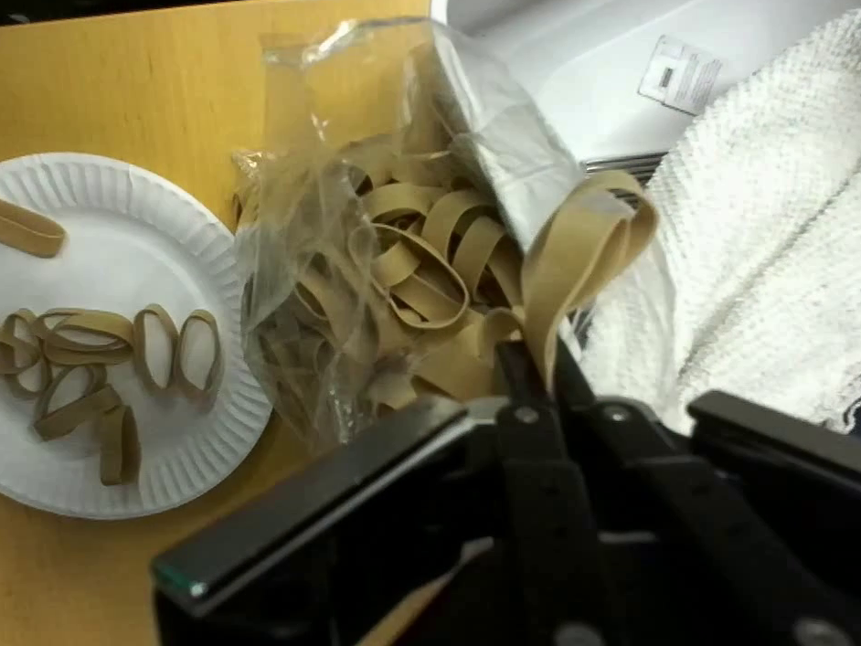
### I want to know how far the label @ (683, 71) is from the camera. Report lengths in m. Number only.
0.371

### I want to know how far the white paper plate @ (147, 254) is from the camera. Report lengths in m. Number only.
0.396

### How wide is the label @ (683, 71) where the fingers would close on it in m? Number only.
0.038

